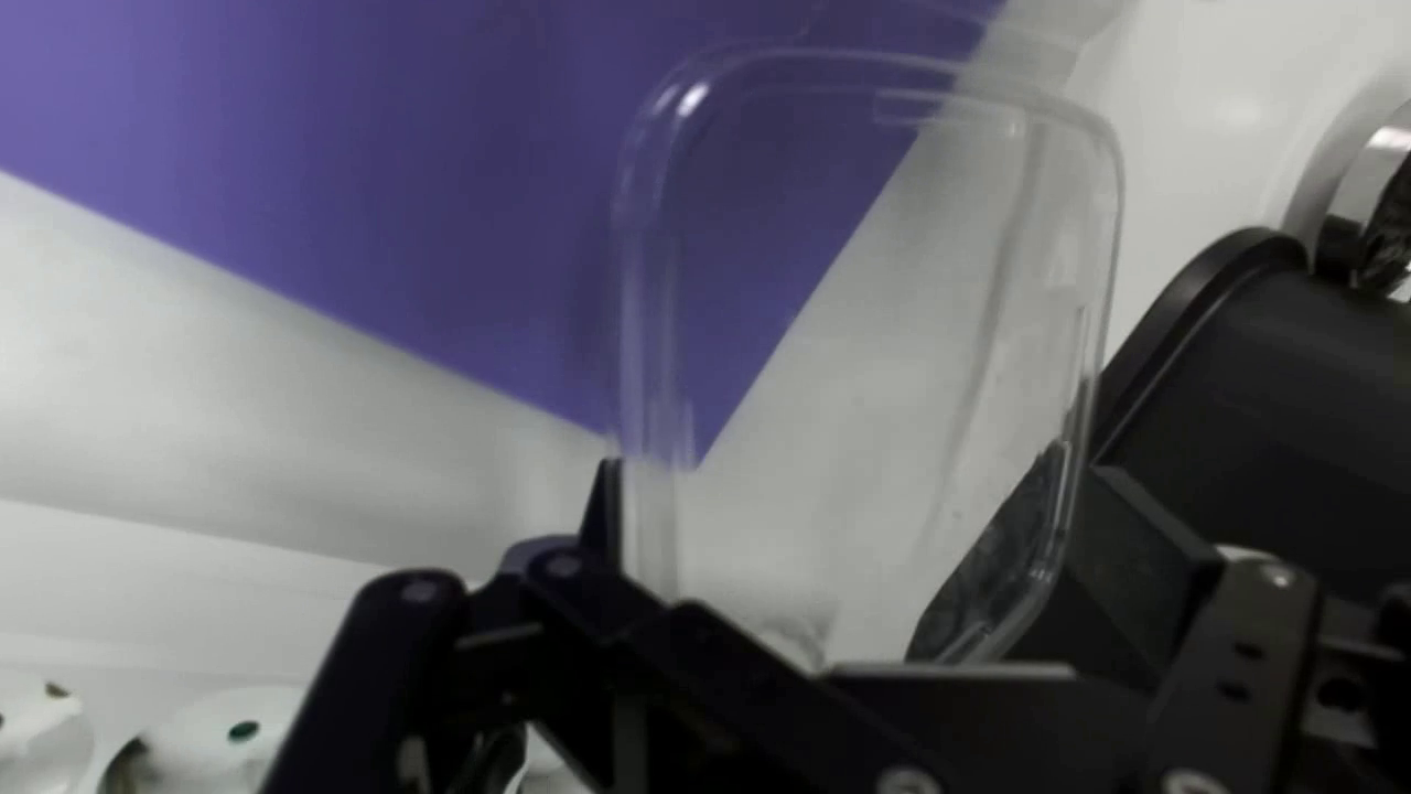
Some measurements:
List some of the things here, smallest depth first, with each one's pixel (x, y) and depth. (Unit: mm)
purple sheet: [432, 179], 164 mm
black plastic part: [1262, 403], 328 mm

